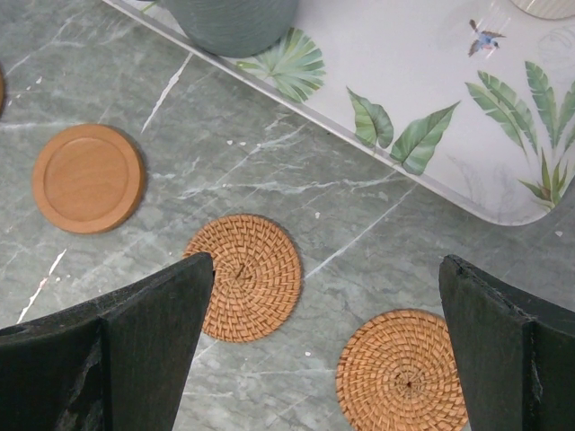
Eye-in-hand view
Is the target, the leaf-print tray at (466, 87), left or right of where the fingers are? -> My answer: right.
What distance along the pointing axis separates the jaws from the tan coaster at (247, 244)? -> Around 9.7 cm to go.
Does reaching the smooth coaster at (88, 174) mean moving the hand left or right? -> From what I can see, left.
Which way is the tan coaster at (247, 244), left or right of the gripper jaws? -> Left for the tan coaster at (247, 244).
What's the range from the camera to the smooth coaster at (88, 174)? -> It's about 31.3 cm away.
What is the remaining forward travel for the fingers to reach the leaf-print tray at (466, 87)? -> I'd say 19.7 cm.
